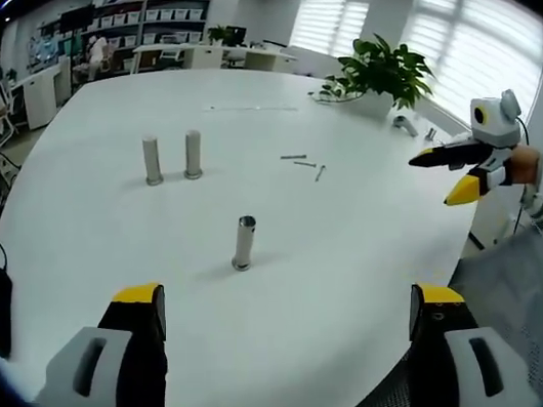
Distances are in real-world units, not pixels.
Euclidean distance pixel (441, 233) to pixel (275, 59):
327cm
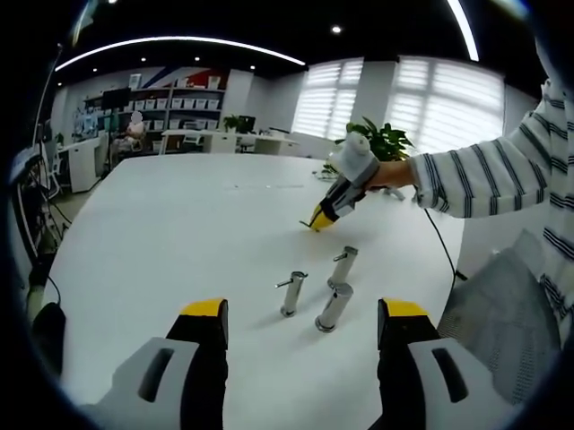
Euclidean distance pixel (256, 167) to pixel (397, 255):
69cm
